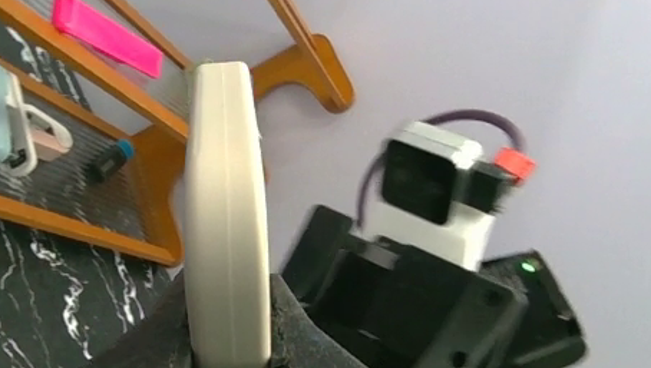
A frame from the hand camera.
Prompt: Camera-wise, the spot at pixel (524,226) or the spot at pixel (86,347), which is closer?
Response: Of the spot at pixel (86,347) and the spot at pixel (524,226), the one nearer the lens is the spot at pixel (86,347).

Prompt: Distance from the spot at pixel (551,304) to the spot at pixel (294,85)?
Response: From the spot at pixel (294,85) to the spot at pixel (551,304) it is 0.489 m.

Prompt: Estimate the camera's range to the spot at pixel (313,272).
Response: The picture puts the spot at pixel (313,272) at a depth of 0.296 m.

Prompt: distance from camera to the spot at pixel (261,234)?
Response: From where the picture was taken, the spot at pixel (261,234) is about 0.093 m away.

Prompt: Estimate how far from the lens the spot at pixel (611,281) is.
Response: The camera sees the spot at pixel (611,281) at a depth of 0.740 m.

